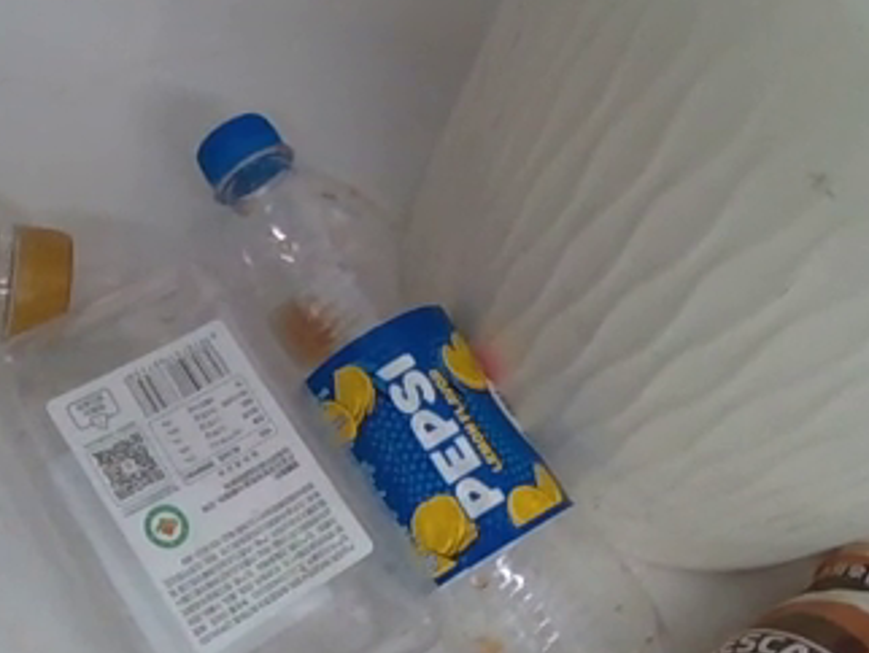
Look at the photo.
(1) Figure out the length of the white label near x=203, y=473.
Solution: 8.2 cm
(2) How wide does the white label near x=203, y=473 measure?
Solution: 5.7 cm
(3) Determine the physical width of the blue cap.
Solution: 3.0 cm
